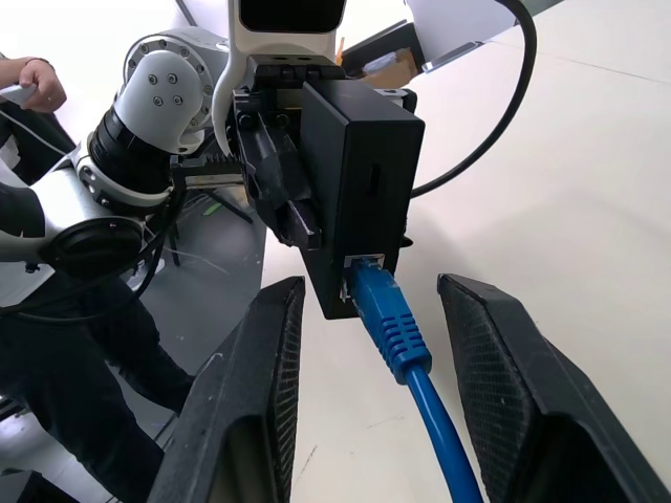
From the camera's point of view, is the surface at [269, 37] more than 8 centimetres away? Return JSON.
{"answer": true}
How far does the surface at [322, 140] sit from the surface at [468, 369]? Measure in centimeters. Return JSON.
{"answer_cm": 6.5}
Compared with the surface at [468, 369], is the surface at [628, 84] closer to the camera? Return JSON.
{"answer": false}
